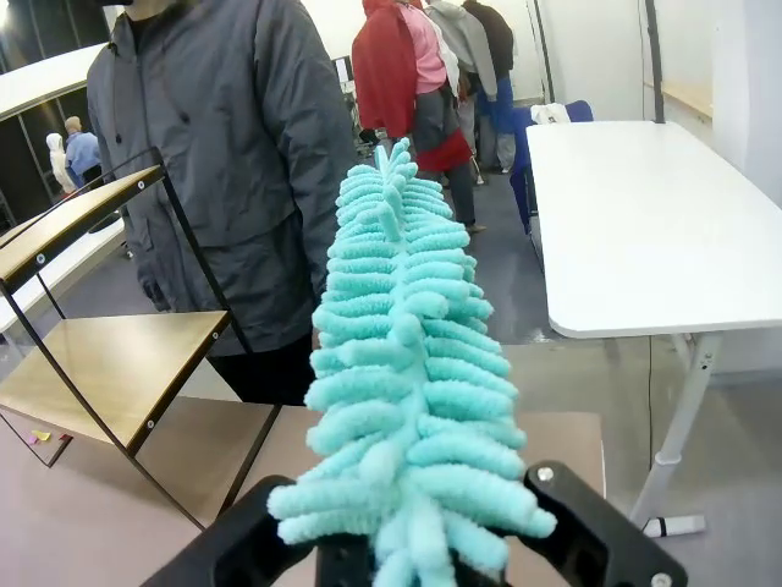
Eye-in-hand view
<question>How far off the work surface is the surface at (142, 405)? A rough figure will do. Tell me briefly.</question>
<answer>Its height is 163 mm.</answer>
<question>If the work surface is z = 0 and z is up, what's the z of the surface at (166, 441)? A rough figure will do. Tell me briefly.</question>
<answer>It's 0 mm up.</answer>
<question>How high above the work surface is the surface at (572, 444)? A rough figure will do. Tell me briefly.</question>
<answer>Its height is 0 mm.</answer>
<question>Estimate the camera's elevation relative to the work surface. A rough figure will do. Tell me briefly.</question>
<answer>The camera is at 390 mm.</answer>
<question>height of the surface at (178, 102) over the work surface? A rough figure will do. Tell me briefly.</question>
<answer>Its height is 398 mm.</answer>
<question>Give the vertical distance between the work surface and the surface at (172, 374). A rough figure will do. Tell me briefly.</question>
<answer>It's 164 mm up.</answer>
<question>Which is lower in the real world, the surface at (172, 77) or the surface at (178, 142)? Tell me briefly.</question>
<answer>It's the surface at (178, 142).</answer>
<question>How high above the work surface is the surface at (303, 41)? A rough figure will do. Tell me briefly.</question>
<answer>It's 421 mm up.</answer>
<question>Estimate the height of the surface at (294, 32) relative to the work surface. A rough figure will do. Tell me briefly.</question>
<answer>It's 438 mm up.</answer>
